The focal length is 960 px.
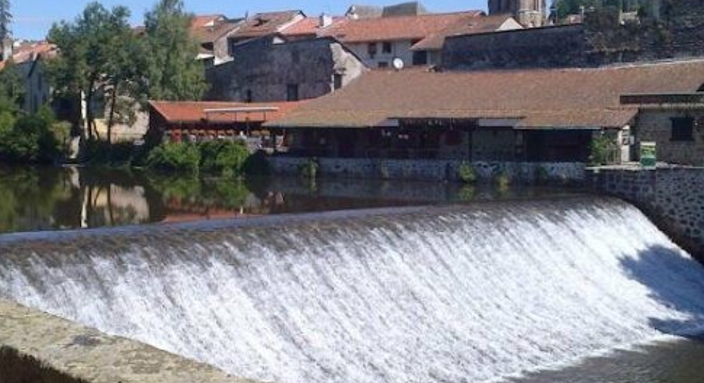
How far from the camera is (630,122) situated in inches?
1293

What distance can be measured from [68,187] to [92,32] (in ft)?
62.1

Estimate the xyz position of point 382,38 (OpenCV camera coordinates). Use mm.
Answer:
(1923, -9674, 60285)

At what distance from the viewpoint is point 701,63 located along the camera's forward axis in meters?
35.9

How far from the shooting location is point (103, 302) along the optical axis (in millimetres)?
11881

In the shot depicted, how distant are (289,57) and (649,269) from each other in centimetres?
3735

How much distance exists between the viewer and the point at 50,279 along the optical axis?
11792 millimetres

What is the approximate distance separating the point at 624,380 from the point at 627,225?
27.0ft

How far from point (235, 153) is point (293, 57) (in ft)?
42.4

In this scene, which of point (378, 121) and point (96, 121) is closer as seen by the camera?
point (378, 121)

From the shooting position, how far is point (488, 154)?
121ft

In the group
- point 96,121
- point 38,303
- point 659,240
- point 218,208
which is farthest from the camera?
point 96,121

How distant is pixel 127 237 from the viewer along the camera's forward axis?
1357 centimetres

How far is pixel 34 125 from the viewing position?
173 ft

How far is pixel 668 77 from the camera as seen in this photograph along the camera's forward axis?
116 ft

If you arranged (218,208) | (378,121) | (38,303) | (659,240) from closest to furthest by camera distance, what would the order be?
(38,303), (659,240), (218,208), (378,121)

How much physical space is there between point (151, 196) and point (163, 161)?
13367mm

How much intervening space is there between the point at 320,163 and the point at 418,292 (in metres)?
25.3

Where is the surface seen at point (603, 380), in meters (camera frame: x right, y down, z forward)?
(3.54, 2.67, 13.75)

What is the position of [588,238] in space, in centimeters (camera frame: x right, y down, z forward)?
(485, 96, 1987)

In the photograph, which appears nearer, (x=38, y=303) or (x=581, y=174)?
(x=38, y=303)

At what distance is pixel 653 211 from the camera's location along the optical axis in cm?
2286
